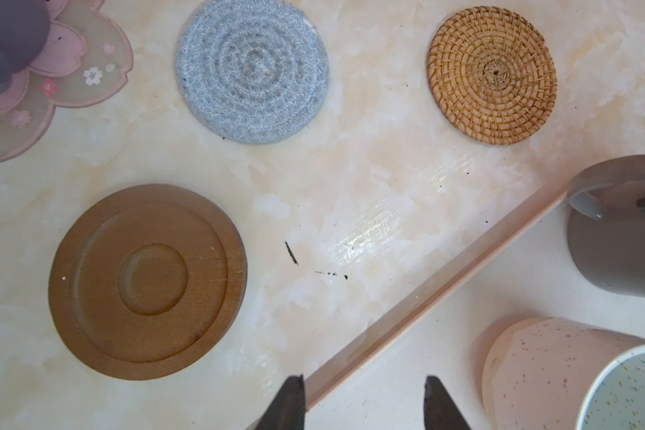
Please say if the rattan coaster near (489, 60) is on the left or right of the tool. right
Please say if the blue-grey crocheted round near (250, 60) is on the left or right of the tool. left
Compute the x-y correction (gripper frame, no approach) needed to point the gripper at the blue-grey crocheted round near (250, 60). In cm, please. 7.5 cm left, 6.1 cm up
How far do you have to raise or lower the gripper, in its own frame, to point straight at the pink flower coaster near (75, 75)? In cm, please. 5.5 cm up
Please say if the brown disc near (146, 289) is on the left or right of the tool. left
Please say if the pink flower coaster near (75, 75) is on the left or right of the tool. left
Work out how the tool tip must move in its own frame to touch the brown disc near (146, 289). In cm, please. 13.1 cm left, 5.3 cm down, 10.3 cm forward
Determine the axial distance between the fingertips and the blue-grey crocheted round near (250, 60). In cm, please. 19.4 cm
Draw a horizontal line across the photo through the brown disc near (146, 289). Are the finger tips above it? no
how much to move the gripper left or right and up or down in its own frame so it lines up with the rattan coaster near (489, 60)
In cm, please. 10.5 cm right, 5.8 cm up
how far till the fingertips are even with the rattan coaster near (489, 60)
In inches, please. 8.8 in
